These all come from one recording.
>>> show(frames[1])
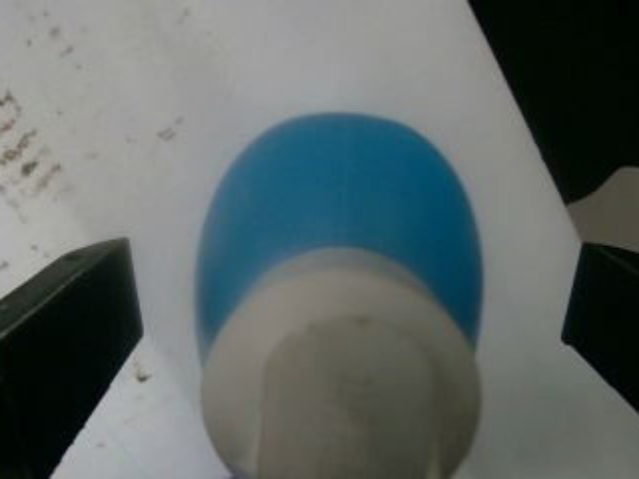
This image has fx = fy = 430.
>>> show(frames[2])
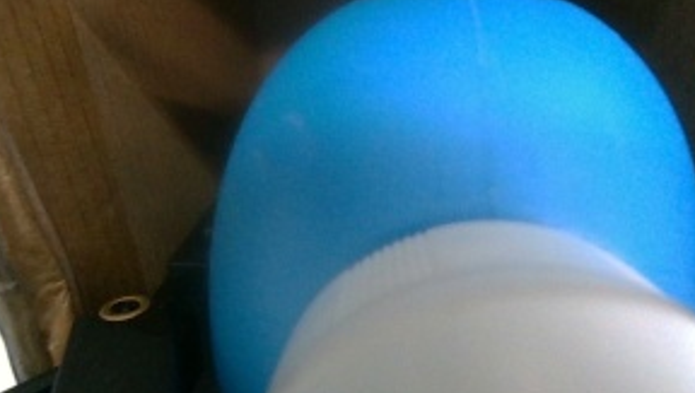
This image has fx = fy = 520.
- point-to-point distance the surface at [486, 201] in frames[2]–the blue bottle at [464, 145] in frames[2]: 0.9 centimetres
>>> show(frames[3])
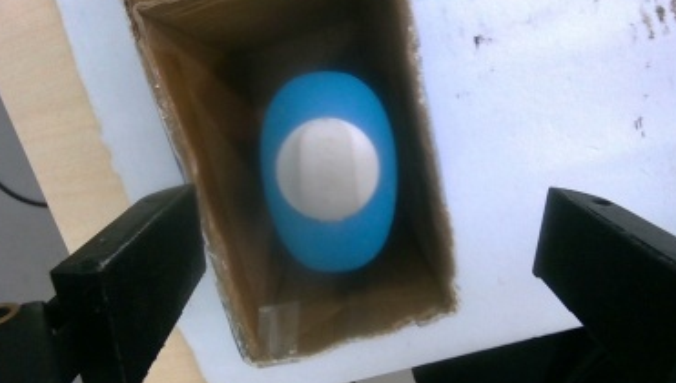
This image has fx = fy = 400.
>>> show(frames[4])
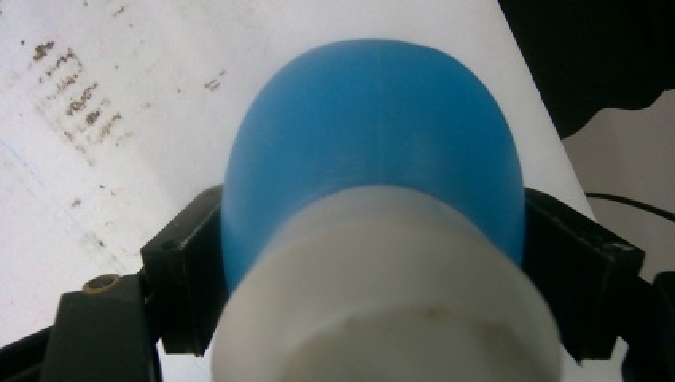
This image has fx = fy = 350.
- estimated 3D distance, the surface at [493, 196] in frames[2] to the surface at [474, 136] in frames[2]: 0.9 centimetres
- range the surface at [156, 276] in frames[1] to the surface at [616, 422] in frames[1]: 27.6 centimetres
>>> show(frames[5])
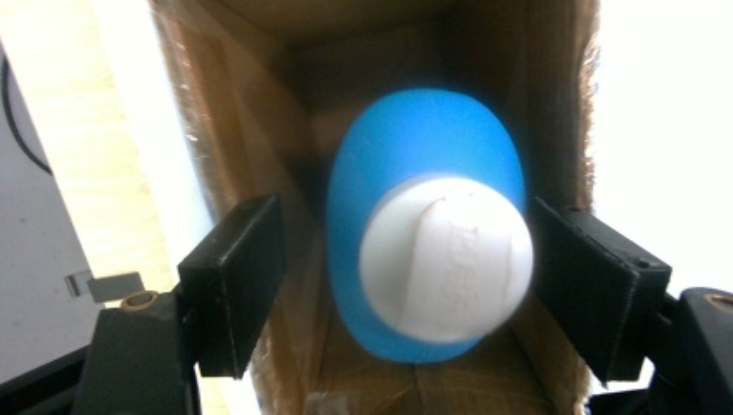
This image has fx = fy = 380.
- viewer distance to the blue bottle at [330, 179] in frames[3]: 12.5 centimetres
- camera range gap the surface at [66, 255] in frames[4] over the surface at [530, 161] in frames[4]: 3.5 centimetres
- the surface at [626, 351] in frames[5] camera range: 6.9 centimetres
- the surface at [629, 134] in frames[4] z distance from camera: 86.1 centimetres
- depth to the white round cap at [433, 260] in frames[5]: 7.2 centimetres
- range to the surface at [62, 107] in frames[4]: 21.3 centimetres
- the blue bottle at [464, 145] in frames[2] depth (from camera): 7.5 centimetres
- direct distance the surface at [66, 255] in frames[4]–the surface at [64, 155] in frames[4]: 7.3 centimetres
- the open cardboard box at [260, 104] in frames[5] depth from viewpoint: 13.6 centimetres
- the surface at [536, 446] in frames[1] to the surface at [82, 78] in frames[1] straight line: 32.6 centimetres
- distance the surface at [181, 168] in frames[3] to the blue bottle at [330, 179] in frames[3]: 6.4 centimetres
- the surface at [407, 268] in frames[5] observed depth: 7.4 centimetres
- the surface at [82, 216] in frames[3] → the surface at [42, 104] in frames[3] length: 9.5 centimetres
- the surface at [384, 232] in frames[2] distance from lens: 7.6 centimetres
